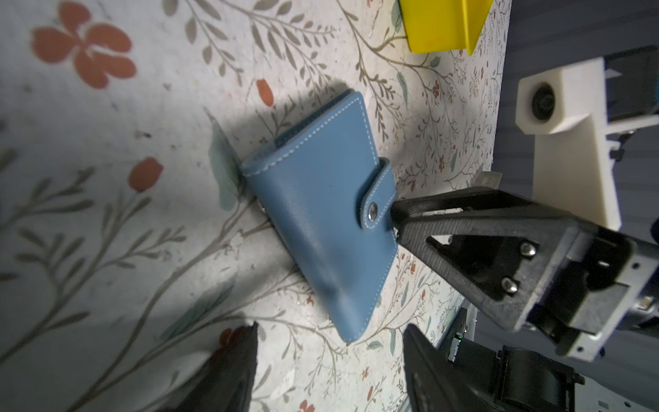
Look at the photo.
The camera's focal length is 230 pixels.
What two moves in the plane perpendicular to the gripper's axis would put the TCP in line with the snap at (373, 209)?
right by 24 mm, then up by 30 mm
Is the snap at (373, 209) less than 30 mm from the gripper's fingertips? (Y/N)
N
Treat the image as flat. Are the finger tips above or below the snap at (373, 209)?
below
